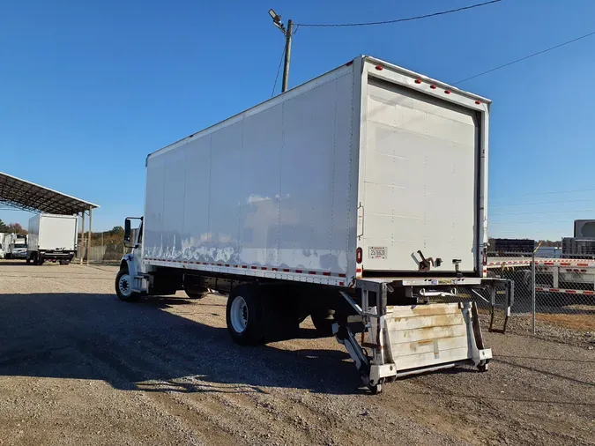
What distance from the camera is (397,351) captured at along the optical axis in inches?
209

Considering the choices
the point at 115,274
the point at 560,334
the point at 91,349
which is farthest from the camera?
the point at 115,274

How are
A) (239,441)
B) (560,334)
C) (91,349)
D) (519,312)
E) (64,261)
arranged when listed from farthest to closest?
(64,261) > (519,312) > (560,334) > (91,349) > (239,441)

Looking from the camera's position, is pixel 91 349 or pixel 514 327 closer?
pixel 91 349

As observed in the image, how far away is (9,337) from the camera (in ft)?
25.5

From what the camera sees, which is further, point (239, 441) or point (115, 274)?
point (115, 274)

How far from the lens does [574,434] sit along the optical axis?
4.20m

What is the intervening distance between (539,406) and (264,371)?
328 cm

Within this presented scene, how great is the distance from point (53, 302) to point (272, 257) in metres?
8.41

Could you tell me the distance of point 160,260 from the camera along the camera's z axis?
35.7ft

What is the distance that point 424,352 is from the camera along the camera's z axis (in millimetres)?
5559

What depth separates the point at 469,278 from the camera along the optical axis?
627 centimetres

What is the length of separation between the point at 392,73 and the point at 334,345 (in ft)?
14.8

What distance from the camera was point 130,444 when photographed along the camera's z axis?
3.77 metres

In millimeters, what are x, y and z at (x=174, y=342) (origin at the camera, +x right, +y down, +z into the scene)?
(-2079, 2027, 7590)

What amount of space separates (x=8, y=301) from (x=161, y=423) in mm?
10501

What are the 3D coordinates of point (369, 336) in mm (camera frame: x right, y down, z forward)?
(834, 1307, 5160)

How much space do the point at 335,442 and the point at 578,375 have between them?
4242 millimetres

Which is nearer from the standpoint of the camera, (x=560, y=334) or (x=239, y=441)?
(x=239, y=441)

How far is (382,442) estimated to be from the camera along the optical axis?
12.8ft

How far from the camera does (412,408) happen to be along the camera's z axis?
15.6 feet

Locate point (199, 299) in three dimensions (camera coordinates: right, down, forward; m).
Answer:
(-3.04, 2.37, 13.88)

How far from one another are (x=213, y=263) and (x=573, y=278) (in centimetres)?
997
